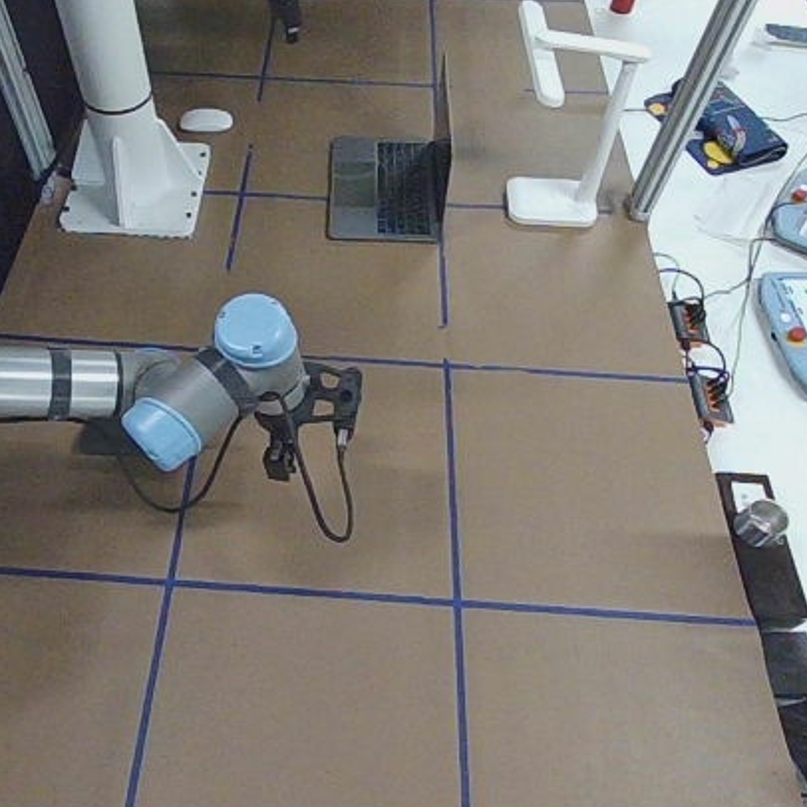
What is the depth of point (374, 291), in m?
1.336
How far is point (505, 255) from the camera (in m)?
1.391
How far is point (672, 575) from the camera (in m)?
1.030
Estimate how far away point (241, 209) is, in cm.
145.6
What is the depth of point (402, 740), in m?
0.910
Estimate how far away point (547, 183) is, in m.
1.463
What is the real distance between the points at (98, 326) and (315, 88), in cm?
80.5
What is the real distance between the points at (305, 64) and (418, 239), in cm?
63.0
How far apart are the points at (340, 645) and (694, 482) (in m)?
0.594
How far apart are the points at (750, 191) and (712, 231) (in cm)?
15.9
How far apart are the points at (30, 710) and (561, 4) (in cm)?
197.8
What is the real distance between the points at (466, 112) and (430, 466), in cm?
90.4
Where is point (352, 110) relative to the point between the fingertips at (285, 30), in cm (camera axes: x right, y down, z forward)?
14.4, 6.8, 23.1
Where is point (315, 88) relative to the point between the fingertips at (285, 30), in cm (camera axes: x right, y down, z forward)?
6.0, 0.0, 28.1
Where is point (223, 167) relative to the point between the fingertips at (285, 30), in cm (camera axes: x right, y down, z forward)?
-13.2, 23.1, 11.5
